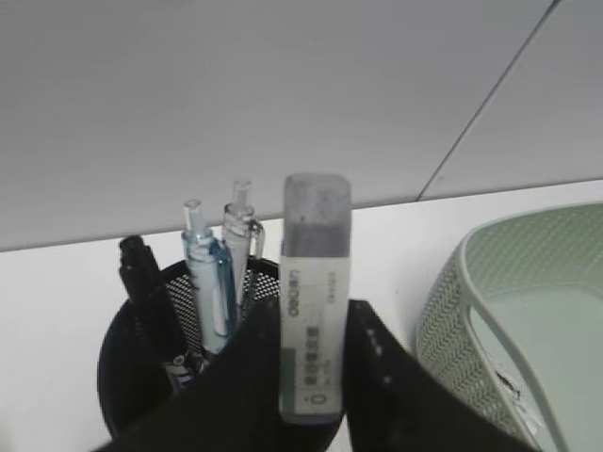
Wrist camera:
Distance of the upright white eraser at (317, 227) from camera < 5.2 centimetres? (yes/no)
No.
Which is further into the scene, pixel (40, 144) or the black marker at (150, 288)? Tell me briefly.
Pixel (40, 144).
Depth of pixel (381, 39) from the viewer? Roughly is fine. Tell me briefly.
It's about 24 centimetres away.
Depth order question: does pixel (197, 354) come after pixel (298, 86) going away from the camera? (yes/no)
No.
